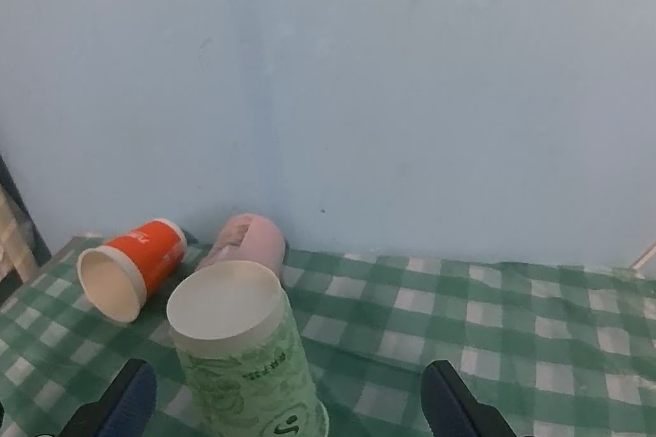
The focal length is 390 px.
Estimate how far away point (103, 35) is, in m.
0.359
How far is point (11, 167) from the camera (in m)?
0.543
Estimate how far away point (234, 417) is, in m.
0.194
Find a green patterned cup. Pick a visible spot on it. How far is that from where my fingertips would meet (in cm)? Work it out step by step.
Where the fingertips would meet: pixel (293, 374), depth ≈ 12.9 cm
Green patterned cup: pixel (251, 378), depth ≈ 18.0 cm
Ahead = object depth - fingertip depth = 18.0 - 12.9 = 5.1 cm
Right of the fingertips ≈ -1.9 cm
Down from the fingertips ≈ 1.7 cm
Distance = √(ahead² + right² + down²) = √(5.1² + (-1.9)² + 1.7²) = 5.7 cm
